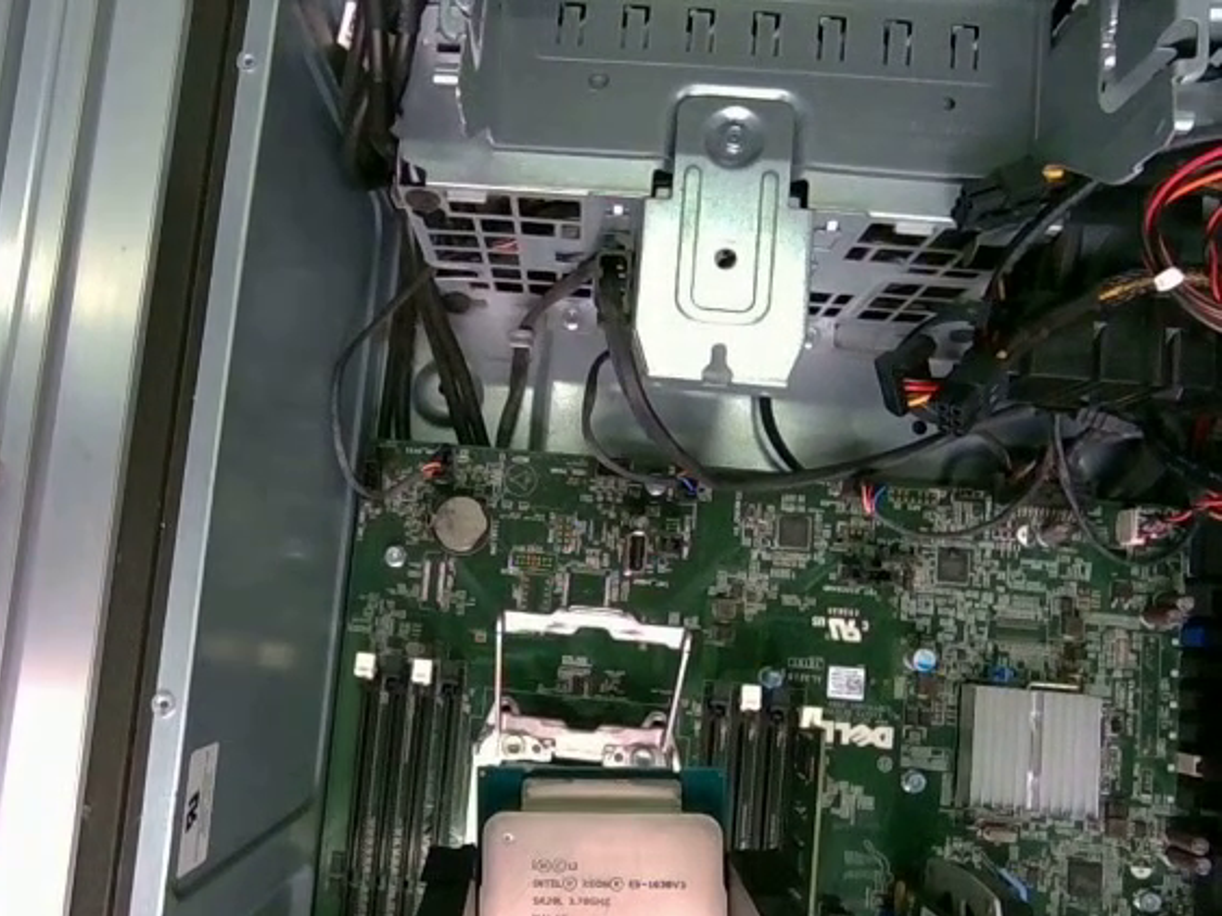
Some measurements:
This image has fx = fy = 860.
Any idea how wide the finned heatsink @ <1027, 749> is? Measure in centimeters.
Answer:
4.8
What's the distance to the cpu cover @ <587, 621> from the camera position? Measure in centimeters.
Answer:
31.7
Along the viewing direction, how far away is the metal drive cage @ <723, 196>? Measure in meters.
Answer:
0.244
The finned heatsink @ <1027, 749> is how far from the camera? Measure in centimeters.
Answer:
29.7
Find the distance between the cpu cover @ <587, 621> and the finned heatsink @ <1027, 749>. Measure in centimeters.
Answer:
16.0
